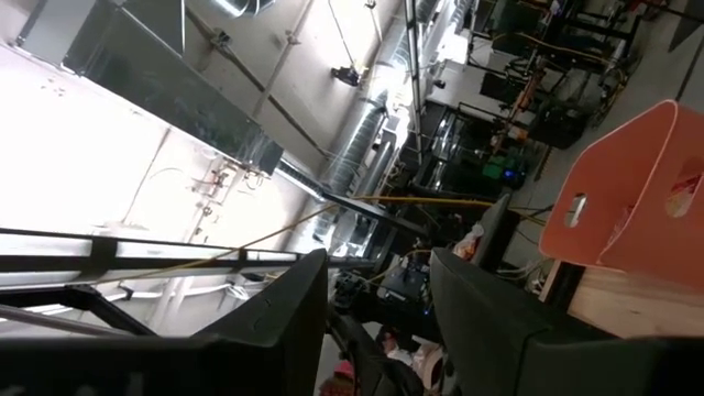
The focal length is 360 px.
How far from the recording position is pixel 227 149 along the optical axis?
7.973 feet

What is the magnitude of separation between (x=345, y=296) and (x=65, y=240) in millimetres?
1321

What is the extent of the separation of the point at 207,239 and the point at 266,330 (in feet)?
10.89

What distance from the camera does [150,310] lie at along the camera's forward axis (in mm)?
2742

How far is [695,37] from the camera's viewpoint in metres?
2.42

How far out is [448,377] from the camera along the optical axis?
1080 mm

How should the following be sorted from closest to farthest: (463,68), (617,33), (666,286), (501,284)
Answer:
(501,284) < (666,286) < (617,33) < (463,68)

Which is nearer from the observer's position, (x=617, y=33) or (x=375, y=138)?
(x=617, y=33)

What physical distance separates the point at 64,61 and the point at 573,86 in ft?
15.12

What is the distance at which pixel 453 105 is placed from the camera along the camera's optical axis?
503.7 cm

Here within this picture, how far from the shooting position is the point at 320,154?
4560mm

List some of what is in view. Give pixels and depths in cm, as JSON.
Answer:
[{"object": "basket", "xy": [637, 209], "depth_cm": 33.8}]

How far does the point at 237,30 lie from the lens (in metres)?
2.72

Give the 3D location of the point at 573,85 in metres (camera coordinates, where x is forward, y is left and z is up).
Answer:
(4.032, -2.568, 1.320)

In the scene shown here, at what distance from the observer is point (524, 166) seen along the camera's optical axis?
15.886 ft

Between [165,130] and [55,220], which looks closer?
[55,220]

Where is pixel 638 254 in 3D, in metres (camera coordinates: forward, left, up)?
(0.349, -0.287, -0.054)

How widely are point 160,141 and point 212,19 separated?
93.9 cm
